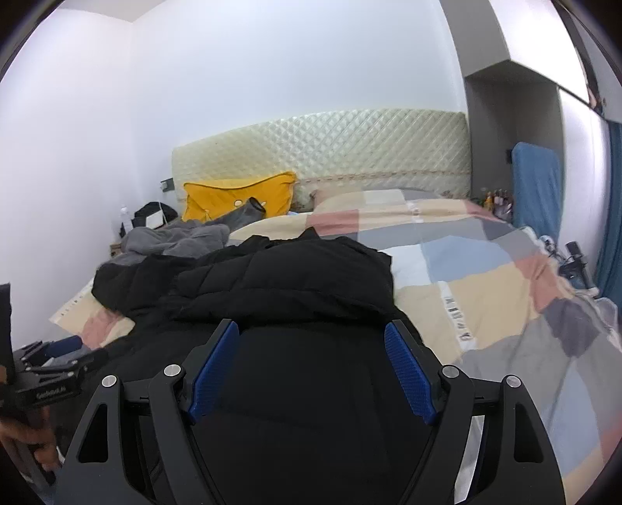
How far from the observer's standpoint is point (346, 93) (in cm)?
104.4

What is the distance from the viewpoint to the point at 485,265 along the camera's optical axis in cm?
48.1

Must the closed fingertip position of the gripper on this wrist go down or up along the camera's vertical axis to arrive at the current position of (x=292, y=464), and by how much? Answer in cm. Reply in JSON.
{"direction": "down", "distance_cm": 12.9}

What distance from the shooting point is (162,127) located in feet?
4.036

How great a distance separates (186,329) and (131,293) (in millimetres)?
252

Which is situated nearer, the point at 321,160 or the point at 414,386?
the point at 414,386

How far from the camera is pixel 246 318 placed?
34.7 centimetres

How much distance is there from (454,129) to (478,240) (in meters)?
0.786

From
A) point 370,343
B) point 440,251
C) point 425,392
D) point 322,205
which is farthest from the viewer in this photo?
point 322,205

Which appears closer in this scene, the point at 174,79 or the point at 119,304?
the point at 119,304

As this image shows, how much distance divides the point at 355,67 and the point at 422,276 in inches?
46.55

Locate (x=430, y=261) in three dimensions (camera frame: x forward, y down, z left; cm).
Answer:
(53.5, 0.5, -30.1)

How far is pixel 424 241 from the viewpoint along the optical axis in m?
0.615

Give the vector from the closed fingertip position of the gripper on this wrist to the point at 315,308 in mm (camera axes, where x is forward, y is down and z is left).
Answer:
(209, 34, -9)

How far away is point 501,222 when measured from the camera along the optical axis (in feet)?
2.262

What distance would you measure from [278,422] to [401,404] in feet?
0.433

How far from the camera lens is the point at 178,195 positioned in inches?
51.32

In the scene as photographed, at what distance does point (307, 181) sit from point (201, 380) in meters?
1.203

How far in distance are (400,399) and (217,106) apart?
61.57 inches

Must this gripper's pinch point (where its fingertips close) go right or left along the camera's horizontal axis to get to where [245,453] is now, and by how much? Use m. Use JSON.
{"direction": "left", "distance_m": 0.054}

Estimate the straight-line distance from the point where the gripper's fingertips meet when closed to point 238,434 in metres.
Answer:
0.136

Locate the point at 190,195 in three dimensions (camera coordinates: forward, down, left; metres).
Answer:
(1.171, -0.354, 0.654)

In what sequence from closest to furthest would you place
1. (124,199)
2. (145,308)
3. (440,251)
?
1. (145,308)
2. (440,251)
3. (124,199)

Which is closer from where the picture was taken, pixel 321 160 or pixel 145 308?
pixel 145 308

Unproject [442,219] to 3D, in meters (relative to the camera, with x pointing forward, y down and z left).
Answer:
(0.735, -0.142, -0.470)

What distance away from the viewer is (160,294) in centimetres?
46.5

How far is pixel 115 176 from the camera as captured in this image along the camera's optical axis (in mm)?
1206
